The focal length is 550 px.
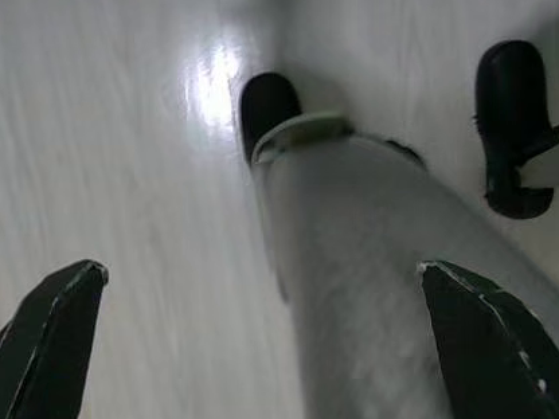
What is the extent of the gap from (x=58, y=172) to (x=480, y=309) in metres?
0.62

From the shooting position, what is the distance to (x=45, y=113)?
616 mm

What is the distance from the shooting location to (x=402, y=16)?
59.8 cm

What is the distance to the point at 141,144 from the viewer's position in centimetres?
63.1

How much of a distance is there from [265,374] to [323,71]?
0.40 meters

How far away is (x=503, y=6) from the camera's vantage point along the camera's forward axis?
60.0 centimetres

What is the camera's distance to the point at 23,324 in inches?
3.14

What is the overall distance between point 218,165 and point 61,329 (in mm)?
565

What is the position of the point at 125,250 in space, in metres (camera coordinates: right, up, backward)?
(-0.193, -0.052, -0.672)

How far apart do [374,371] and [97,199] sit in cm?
58.6

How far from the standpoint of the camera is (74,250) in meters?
0.67

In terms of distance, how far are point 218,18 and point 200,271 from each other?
0.31m

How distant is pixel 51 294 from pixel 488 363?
0.07 meters

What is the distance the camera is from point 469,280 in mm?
102

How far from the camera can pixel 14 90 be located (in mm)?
606

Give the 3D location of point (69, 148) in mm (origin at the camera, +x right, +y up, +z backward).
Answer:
(-252, 73, -629)

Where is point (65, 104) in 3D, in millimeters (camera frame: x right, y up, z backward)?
(-251, 123, -613)

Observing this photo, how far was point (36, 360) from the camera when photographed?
0.07m
